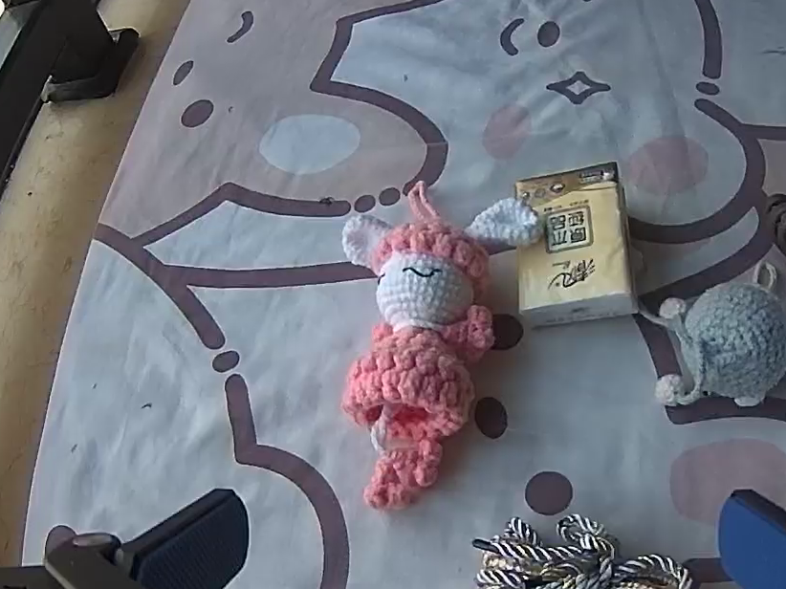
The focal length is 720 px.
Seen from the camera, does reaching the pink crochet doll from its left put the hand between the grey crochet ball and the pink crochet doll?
No.
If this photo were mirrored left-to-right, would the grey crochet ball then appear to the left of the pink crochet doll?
Yes.
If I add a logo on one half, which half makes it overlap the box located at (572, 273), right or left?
Right.
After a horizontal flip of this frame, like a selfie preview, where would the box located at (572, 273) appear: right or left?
Left.
